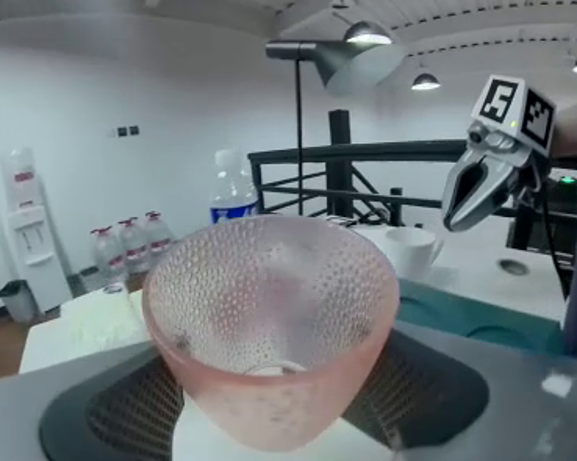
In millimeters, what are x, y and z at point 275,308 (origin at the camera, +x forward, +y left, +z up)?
(103, 5, -35)

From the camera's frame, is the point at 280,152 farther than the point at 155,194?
No

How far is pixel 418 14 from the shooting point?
98.66 inches

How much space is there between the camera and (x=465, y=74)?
10.892 feet

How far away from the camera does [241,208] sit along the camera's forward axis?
0.28 metres

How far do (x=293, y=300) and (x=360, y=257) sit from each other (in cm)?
3.5

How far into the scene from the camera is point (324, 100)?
359.7 centimetres

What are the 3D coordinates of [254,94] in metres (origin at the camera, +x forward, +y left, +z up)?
(2.730, 0.420, 1.753)

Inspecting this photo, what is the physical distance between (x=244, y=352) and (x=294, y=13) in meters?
3.64

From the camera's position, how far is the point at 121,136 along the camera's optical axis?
1854 millimetres

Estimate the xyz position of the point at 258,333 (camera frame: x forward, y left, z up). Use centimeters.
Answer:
(10.6, 1.3, -4.9)

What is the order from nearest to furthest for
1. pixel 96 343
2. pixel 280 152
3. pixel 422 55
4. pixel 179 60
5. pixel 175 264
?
pixel 175 264 → pixel 96 343 → pixel 280 152 → pixel 179 60 → pixel 422 55

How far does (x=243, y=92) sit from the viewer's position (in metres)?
2.63

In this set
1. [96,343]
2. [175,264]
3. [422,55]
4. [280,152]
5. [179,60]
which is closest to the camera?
[175,264]

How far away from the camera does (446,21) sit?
2482 mm

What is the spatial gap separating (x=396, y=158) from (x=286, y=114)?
8.794 ft

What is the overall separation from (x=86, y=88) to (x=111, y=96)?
0.836ft

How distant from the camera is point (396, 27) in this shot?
2947 mm

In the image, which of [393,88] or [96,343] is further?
[393,88]

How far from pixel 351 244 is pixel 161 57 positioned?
2.88m

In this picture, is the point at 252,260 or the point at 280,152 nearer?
the point at 252,260

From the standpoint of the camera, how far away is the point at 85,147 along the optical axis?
164.4 centimetres

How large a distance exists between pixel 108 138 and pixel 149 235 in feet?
3.44
